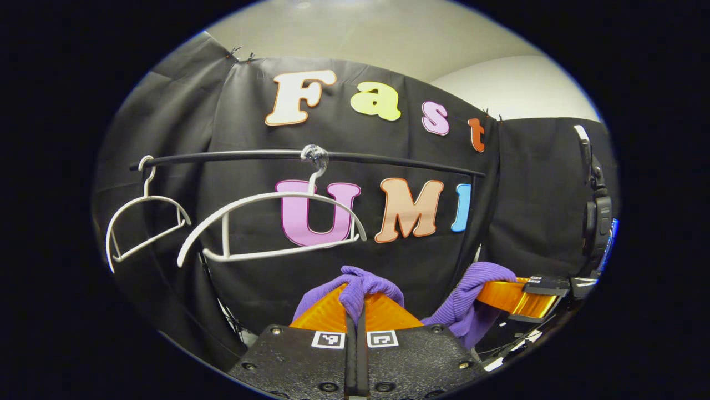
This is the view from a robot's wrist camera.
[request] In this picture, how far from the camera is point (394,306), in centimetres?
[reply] approx. 9.9 cm
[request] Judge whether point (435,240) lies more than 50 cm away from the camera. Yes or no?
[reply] yes
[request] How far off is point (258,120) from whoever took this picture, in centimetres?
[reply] approx. 53.3 cm
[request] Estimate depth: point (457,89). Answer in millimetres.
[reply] approx. 1129 mm
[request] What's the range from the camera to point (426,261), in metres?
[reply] approx. 0.752 m
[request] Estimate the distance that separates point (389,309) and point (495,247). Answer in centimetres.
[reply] approx. 118.2 cm
